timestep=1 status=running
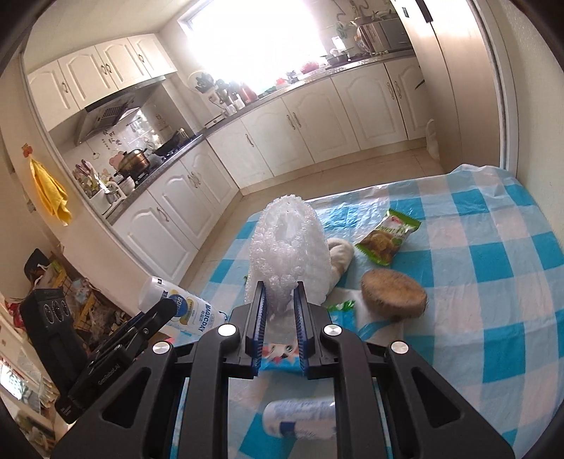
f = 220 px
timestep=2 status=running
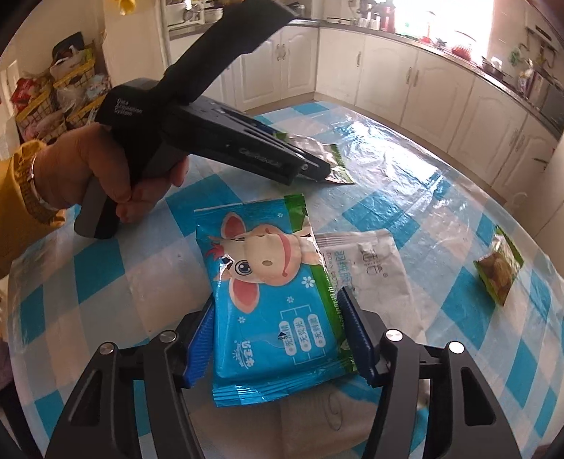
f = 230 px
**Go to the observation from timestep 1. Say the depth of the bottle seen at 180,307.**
Around 0.180 m.

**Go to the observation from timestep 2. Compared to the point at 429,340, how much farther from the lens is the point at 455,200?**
Around 0.088 m, I think.

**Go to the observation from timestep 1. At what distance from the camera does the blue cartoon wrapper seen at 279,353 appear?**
I'd estimate 0.202 m.

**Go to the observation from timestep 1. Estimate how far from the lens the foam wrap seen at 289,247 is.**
I'd say 0.138 m.

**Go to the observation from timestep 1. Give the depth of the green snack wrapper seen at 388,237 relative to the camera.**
About 0.251 m from the camera.

